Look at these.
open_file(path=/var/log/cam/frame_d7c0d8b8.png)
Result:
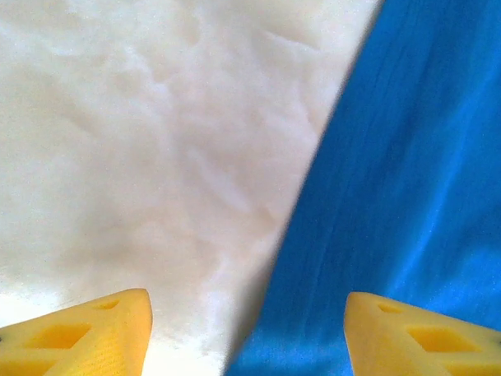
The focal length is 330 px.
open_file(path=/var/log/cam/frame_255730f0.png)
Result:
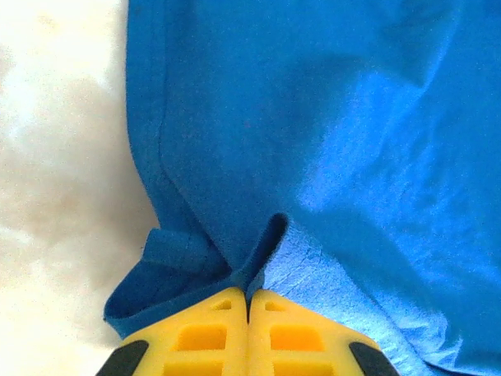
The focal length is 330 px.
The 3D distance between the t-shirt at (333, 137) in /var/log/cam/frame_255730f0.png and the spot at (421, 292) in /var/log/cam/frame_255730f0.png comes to twelve centimetres.
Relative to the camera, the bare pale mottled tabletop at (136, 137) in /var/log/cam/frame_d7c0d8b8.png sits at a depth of eleven centimetres.
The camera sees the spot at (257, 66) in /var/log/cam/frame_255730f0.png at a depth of nineteen centimetres.
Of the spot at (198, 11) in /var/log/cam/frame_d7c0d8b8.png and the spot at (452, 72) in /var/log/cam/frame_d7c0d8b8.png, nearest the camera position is the spot at (198, 11) in /var/log/cam/frame_d7c0d8b8.png.
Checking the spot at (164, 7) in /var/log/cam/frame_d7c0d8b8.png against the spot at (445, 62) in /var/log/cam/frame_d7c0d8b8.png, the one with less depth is the spot at (164, 7) in /var/log/cam/frame_d7c0d8b8.png.
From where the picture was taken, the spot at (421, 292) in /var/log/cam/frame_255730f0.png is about twenty-one centimetres away.
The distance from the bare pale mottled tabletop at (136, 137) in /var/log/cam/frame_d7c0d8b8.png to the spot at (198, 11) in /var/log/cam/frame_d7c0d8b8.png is five centimetres.
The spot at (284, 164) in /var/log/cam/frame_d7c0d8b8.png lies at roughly twelve centimetres from the camera.
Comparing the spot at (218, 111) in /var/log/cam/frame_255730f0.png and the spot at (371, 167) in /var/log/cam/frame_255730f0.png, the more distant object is the spot at (371, 167) in /var/log/cam/frame_255730f0.png.
